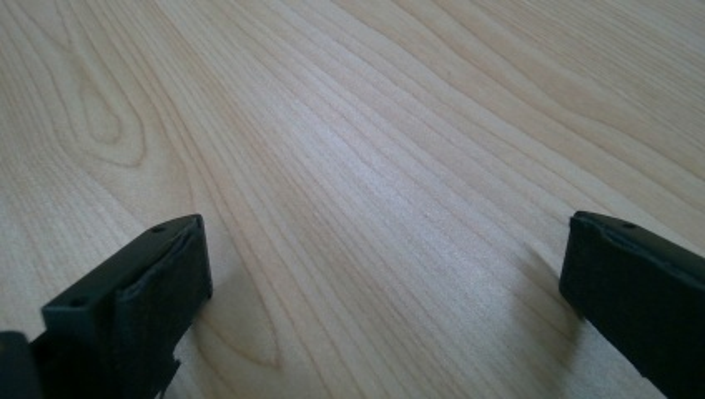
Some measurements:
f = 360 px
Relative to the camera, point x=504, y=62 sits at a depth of 13.3 cm.
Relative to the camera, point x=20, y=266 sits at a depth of 9.7 cm.
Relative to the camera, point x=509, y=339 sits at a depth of 9.0 cm.
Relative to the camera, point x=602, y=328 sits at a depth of 7.2 cm.
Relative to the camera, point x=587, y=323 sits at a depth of 9.2 cm.
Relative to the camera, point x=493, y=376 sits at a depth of 8.6 cm.
